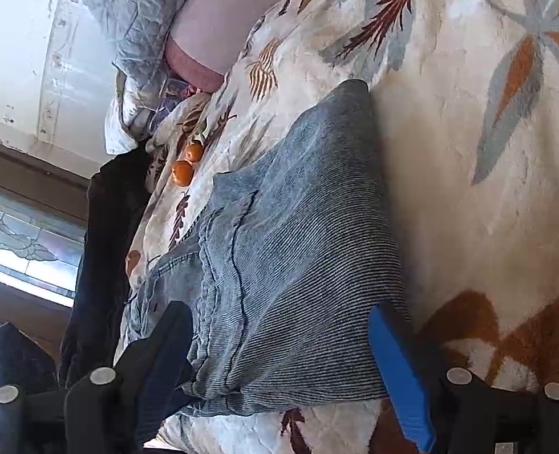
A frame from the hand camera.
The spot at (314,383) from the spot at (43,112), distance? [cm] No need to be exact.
157 cm
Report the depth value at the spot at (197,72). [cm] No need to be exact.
77 cm
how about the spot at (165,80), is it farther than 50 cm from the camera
Yes
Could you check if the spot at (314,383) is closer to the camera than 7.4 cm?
No
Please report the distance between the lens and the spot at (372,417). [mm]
146 mm
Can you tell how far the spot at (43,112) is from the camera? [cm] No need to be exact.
120 cm
